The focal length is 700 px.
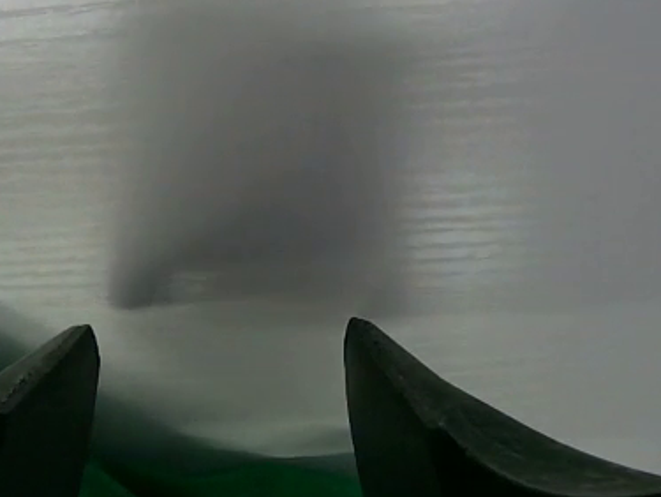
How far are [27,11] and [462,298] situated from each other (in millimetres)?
108

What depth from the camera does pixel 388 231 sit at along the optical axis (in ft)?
0.495

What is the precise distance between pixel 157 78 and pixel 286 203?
0.120ft

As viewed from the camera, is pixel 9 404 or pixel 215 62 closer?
pixel 9 404

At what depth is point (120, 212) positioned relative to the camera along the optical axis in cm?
14.5

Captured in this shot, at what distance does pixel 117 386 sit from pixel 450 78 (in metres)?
0.104

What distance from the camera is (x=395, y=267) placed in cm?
15.5

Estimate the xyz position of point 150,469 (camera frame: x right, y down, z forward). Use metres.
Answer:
(-0.046, 0.057, 0.175)

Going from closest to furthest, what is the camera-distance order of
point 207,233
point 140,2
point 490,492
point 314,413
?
1. point 490,492
2. point 140,2
3. point 207,233
4. point 314,413

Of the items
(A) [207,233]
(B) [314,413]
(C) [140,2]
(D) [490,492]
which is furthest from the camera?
(B) [314,413]

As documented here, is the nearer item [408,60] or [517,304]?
[408,60]

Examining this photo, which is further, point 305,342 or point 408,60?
point 305,342

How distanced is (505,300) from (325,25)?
7.2 cm

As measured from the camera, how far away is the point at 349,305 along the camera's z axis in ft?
0.520

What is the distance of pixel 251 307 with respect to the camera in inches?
6.19

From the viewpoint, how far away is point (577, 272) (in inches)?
6.20

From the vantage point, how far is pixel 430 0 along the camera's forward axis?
0.131m

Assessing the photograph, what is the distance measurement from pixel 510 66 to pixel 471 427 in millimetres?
75

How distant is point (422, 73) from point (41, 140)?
0.254ft

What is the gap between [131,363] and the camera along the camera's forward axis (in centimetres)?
16.3

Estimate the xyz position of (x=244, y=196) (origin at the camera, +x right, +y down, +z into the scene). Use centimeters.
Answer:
(-1.8, -1.1, 14.5)

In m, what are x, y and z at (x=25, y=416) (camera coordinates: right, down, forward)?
(-0.043, 0.024, 0.095)

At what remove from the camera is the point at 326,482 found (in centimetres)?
17.9
